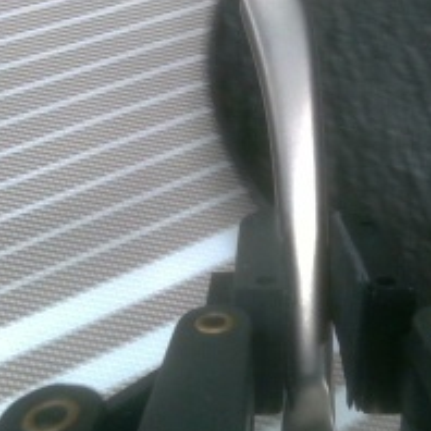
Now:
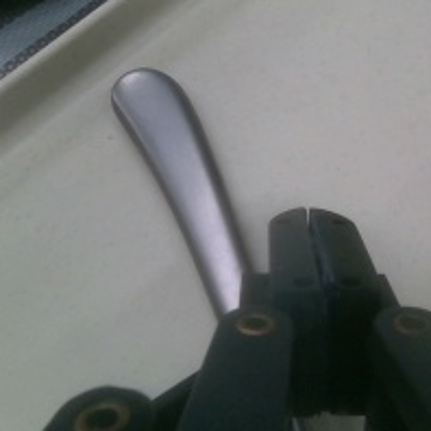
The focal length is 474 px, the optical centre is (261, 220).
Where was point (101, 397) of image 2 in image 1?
on the gripper
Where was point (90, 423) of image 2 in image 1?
on the gripper
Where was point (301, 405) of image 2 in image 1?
on the gripper
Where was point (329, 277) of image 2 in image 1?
on the gripper
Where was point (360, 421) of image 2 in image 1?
on the gripper
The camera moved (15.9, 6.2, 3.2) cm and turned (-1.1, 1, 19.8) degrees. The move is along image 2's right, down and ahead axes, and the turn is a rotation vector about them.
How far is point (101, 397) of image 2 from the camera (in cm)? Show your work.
Same point in image 1: it moves with the camera, so can't triangulate
Depth ~ 5.9 cm
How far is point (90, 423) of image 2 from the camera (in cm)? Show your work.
Same point in image 1: it moves with the camera, so can't triangulate
Depth ~ 5.5 cm
